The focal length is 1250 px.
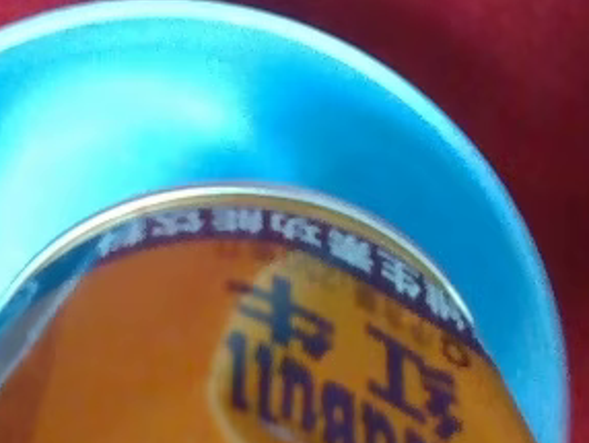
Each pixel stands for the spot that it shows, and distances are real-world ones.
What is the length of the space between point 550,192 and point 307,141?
2.16 inches

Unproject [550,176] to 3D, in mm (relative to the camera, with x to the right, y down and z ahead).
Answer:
(46, -8, 232)

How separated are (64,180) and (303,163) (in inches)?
1.57

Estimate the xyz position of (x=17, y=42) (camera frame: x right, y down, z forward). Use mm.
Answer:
(-37, -24, 167)

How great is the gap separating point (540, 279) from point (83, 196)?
0.255 ft

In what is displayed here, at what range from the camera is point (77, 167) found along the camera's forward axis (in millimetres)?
207

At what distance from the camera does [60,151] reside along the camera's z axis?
20.6 centimetres

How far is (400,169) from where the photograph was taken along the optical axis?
0.187 meters

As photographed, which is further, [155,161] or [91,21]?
[155,161]

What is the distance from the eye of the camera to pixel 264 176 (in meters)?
0.211

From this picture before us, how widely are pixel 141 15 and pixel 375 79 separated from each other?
0.107ft

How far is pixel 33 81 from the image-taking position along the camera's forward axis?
0.193 meters

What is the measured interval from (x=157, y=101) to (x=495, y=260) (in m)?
0.063

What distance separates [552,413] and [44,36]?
0.087 m

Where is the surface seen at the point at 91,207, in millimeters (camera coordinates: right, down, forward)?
(-34, -2, 208)

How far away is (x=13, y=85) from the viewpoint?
0.189m

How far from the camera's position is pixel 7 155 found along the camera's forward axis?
0.201 metres

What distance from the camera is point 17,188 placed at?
0.671ft

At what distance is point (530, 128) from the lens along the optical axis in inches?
9.07
